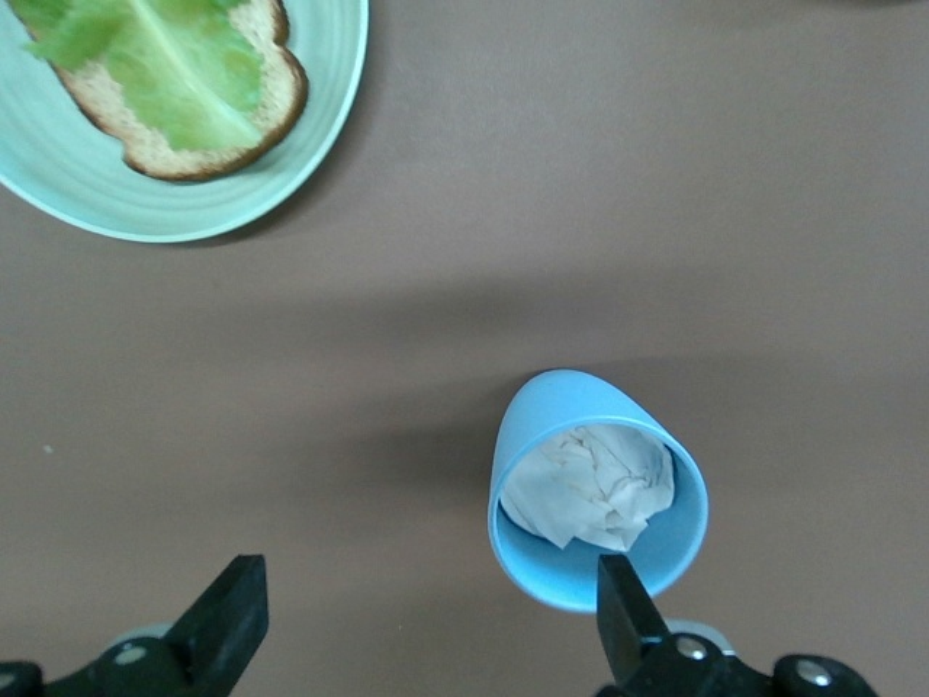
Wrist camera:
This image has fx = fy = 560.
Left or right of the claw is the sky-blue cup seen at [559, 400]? right
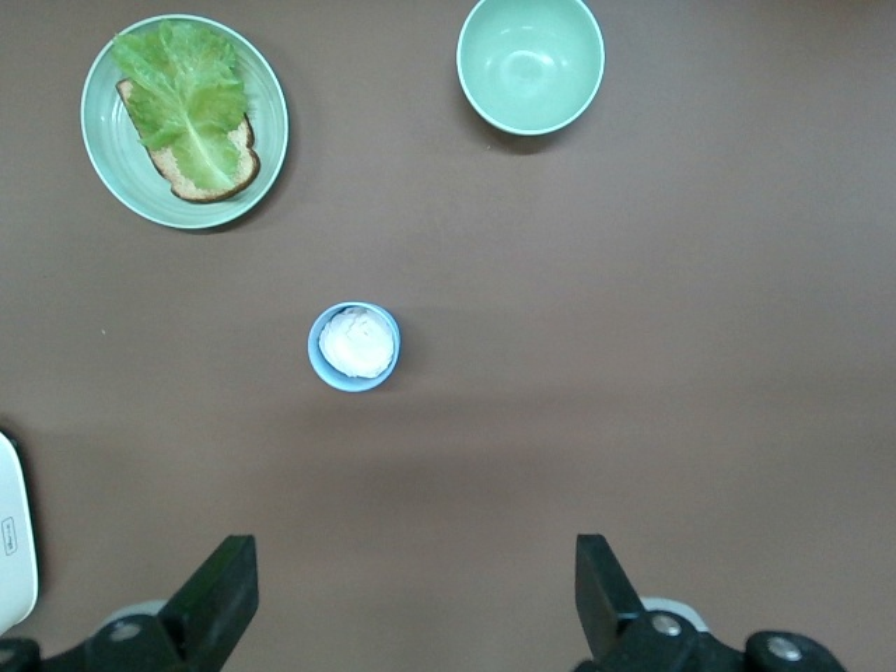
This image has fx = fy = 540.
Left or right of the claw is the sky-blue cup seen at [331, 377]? left
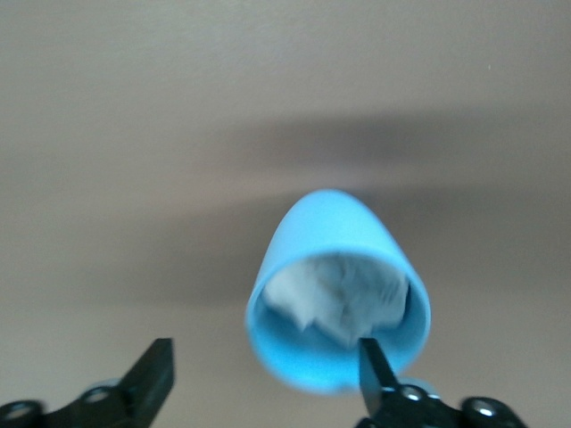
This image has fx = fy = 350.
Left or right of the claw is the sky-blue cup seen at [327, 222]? right
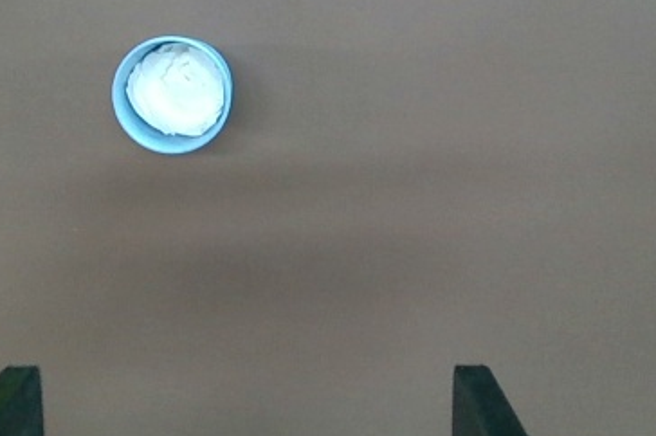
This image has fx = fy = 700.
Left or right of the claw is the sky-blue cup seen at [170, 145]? left
